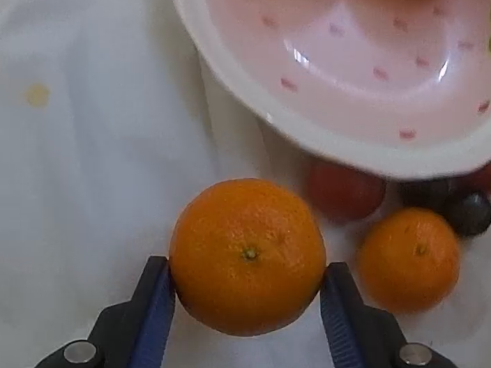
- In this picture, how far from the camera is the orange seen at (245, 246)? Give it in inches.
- Depth: 4.1 inches.
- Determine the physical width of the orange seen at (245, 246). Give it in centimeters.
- It measures about 4.1 centimeters.
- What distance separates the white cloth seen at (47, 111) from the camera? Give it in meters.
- It's about 0.155 meters away.
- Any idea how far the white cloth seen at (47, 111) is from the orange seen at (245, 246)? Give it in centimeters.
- 10.1 centimeters
